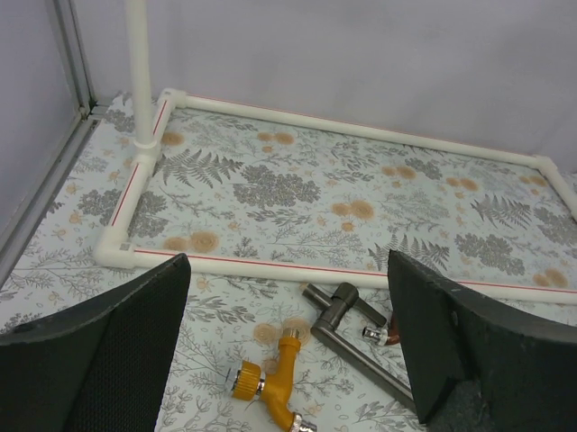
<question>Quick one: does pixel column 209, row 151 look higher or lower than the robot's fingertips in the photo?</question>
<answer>Pixel column 209, row 151 is higher in the photo.</answer>
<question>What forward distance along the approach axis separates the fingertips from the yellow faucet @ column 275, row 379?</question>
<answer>Roughly 3.1 centimetres ahead of the tips.</answer>
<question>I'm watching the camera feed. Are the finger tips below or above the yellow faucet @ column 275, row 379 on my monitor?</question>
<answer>The finger tips appear above the yellow faucet @ column 275, row 379 in the photo.</answer>
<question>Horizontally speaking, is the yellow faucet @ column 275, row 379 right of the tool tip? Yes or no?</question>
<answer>no</answer>
